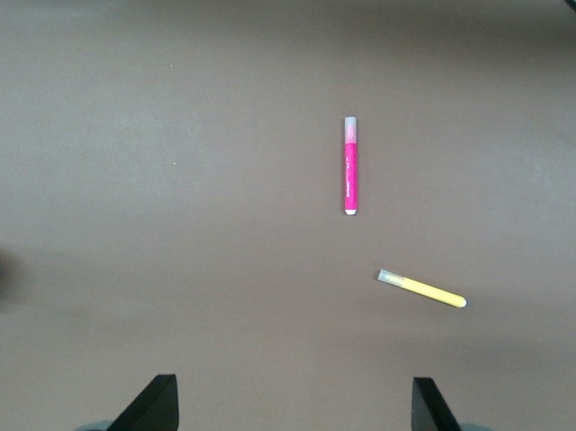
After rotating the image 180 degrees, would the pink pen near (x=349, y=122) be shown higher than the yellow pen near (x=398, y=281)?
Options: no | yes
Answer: no
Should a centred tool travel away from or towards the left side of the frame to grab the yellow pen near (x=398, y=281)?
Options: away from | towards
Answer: away from
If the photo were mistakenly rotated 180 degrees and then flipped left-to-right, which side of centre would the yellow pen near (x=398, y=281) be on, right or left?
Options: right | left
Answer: right
